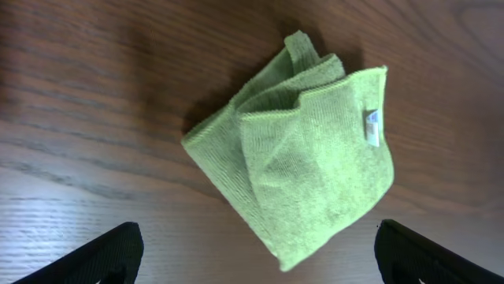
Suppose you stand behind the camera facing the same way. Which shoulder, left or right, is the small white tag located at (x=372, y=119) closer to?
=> right
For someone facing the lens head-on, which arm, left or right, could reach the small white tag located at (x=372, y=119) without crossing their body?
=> left
